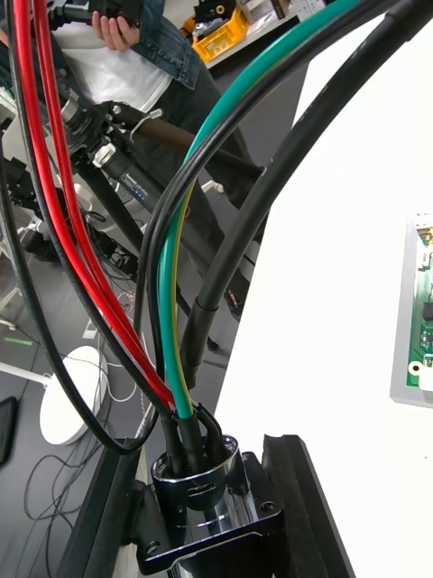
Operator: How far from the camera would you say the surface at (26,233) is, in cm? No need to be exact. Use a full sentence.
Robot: From the viewpoint of this photo, the surface at (26,233) is 350 centimeters away.
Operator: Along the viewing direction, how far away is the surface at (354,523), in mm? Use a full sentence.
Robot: The surface at (354,523) has a depth from the camera of 344 millimeters.
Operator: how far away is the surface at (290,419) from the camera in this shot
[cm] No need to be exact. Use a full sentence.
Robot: Along the camera's viewing axis, the surface at (290,419) is 43 centimeters out.
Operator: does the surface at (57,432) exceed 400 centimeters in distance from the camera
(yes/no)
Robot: No.
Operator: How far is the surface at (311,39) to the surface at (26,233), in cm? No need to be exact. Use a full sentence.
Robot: The distance of the surface at (311,39) from the surface at (26,233) is about 394 centimeters.
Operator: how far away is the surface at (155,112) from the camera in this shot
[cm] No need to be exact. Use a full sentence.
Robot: The surface at (155,112) appears at a camera distance of 76 centimeters.
